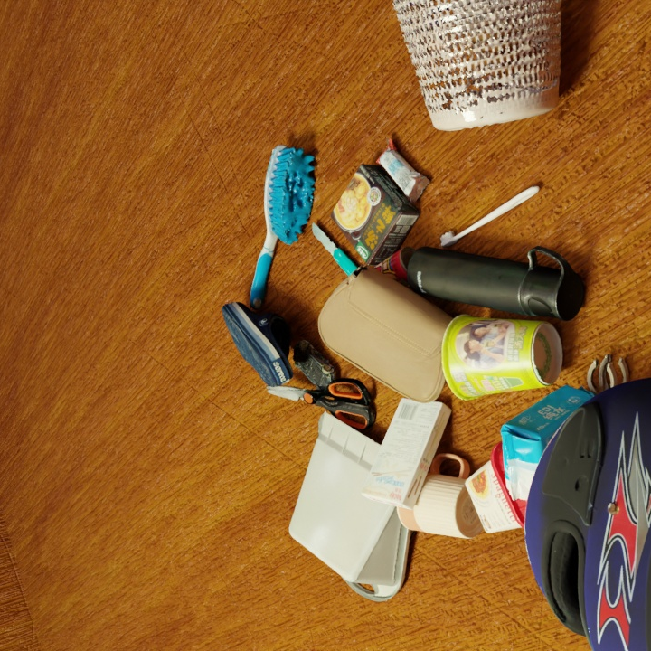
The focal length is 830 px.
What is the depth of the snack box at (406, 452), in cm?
118.3
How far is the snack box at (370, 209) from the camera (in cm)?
123.3
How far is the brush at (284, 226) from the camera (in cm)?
140.5
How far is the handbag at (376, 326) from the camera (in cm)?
115.6
